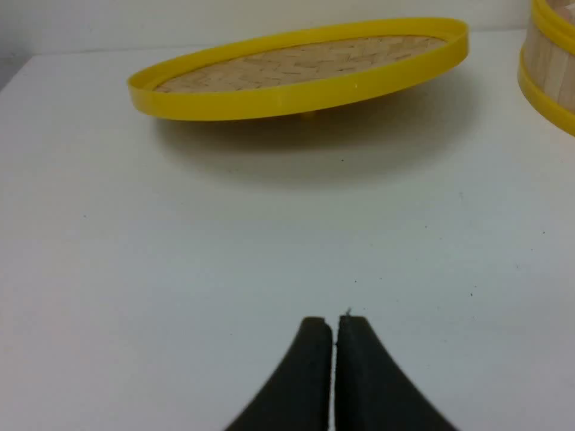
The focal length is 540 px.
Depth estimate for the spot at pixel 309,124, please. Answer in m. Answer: approx. 0.446 metres
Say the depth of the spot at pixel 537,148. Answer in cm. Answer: approx. 39.5 centimetres
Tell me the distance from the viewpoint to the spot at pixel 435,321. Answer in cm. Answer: approx. 28.5 centimetres
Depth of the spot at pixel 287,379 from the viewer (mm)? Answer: approx. 88 millimetres
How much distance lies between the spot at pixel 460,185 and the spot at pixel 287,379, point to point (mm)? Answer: approx. 310 millimetres
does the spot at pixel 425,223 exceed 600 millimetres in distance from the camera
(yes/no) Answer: no
